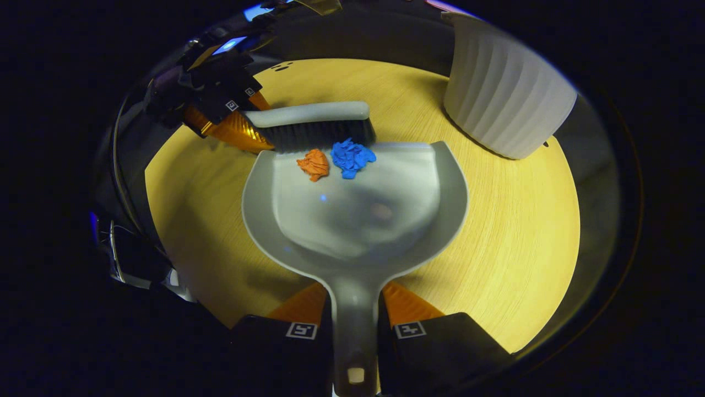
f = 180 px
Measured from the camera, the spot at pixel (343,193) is 0.17 m away.
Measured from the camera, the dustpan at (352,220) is 0.16 m away.
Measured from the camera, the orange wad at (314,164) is 0.17 m away.
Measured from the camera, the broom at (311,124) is 0.15 m away.
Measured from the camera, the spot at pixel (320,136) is 0.17 m away.
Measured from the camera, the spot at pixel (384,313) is 0.08 m away.
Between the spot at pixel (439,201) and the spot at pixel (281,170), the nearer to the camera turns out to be the spot at pixel (439,201).
